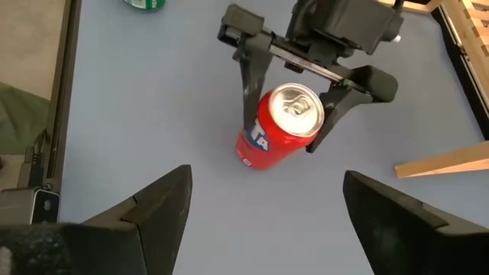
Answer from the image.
Prompt: The gripper needs to line up with the wooden leg at 466,160; what side-to-side move does that take (cm)? No need to be exact. Say it as you would aloud.
Response: Right by twenty-six centimetres.

Prompt: Which way is the can at 289,121 from the fingertips, left or right, and how far (cm)? No need to be exact. Say it as you would aloud.
Response: Right by three centimetres.

Prompt: In the direction the fingers point, how far is the can at 289,121 ahead of the jaws (cm)? No need to be exact. Say it as you would aloud.
Response: Thirteen centimetres.

Prompt: How far away does the wooden leg at 466,160 sit from the point where this was shot (cm)? No need to be exact. Say it as you would aloud.
Response: Thirty centimetres.

